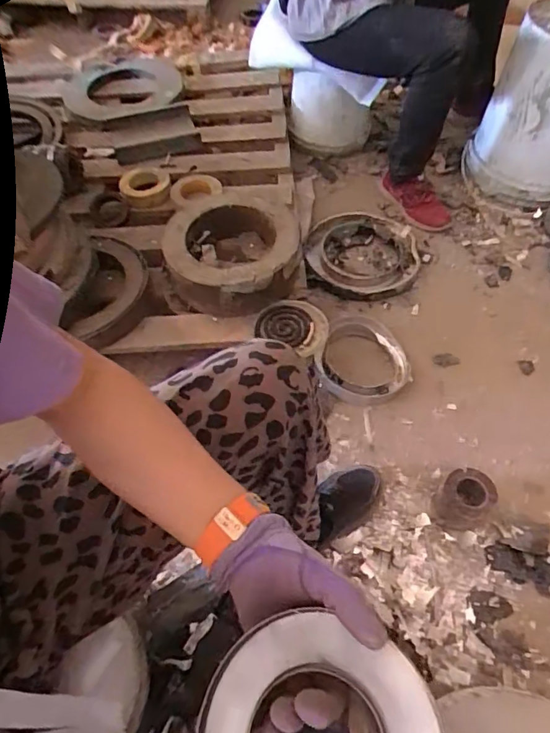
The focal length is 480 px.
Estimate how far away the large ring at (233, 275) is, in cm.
99.2
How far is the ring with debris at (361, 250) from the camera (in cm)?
118.4
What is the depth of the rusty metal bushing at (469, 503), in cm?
83.1
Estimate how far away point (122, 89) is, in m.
1.29
